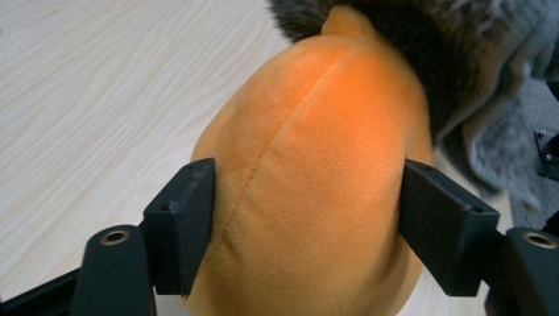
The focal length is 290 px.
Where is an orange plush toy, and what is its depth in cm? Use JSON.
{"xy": [313, 134], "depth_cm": 8.2}
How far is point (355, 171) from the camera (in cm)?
8.1
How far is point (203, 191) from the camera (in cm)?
8.2
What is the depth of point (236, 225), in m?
0.083
